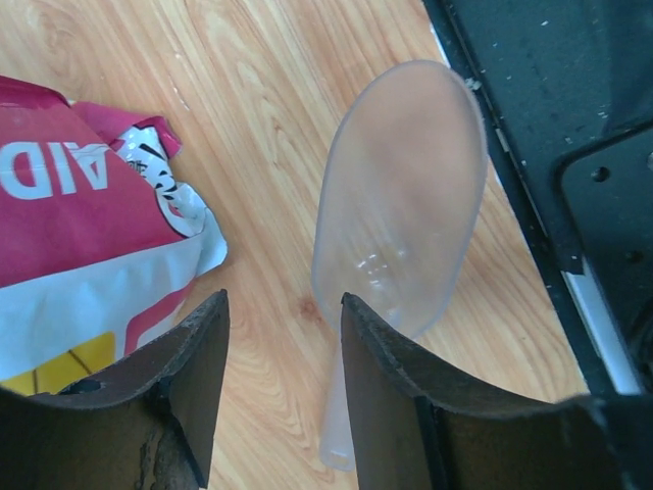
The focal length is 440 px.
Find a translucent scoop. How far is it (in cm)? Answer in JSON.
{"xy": [406, 165], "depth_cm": 20.5}
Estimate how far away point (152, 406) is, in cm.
6.3
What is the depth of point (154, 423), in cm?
6.2
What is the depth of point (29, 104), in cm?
17.1
